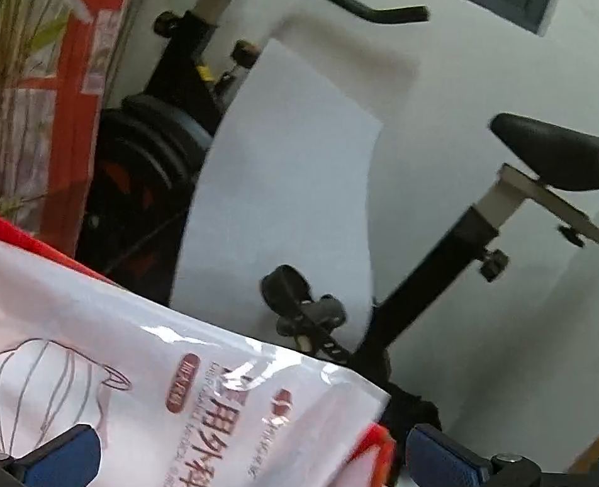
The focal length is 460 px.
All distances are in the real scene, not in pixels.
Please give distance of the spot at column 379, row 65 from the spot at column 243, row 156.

Approximately 38.7 centimeters.

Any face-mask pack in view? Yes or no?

yes

